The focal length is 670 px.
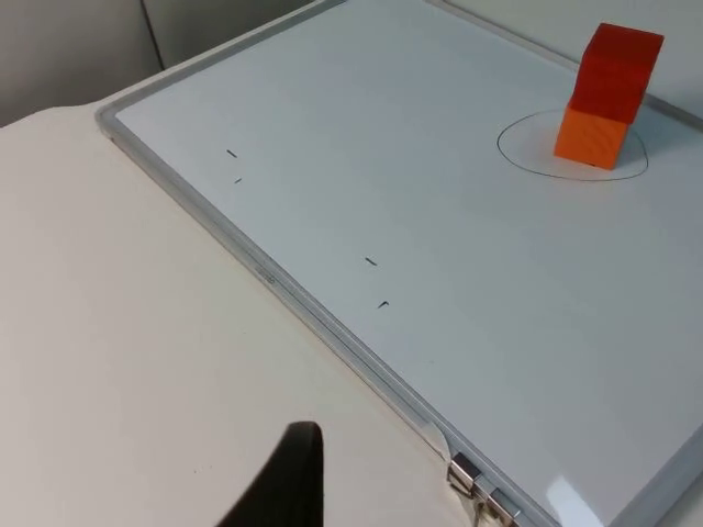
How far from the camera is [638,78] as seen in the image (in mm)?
495

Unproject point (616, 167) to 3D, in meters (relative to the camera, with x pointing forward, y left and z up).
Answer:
(0.568, -0.219, 0.091)

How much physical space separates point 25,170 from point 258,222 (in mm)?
241

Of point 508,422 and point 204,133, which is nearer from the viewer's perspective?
point 508,422

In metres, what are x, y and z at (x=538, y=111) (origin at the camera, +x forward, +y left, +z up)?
(0.625, -0.169, 0.152)

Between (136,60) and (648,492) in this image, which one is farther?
(136,60)

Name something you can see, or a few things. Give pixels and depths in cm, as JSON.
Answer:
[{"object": "red cube", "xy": [616, 69], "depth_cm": 49.8}]

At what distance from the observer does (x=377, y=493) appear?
1.317 feet

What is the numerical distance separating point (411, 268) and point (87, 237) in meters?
0.271

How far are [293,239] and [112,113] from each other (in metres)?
0.266

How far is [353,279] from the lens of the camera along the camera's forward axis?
1.662 feet

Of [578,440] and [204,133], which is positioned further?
[204,133]

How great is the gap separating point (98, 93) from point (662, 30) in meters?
0.615

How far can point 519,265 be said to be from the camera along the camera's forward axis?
505mm

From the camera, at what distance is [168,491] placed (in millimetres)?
411

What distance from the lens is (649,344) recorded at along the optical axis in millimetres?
452

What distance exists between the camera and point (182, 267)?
0.532 m

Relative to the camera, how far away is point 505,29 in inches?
28.69
